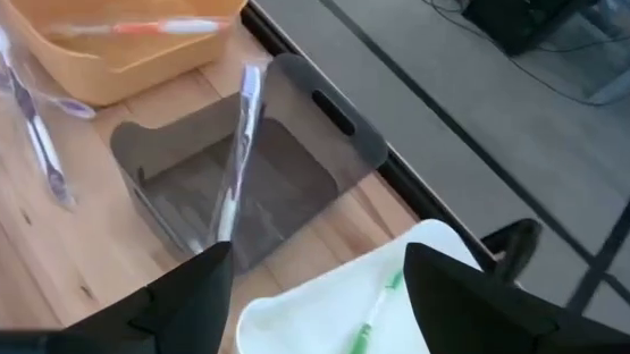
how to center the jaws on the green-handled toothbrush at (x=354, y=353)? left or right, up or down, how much 46 mm to the right; 170 mm down.
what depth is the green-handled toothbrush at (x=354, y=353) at 298 mm.
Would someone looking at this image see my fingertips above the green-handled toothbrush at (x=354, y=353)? Yes.
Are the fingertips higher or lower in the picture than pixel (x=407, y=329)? Higher.
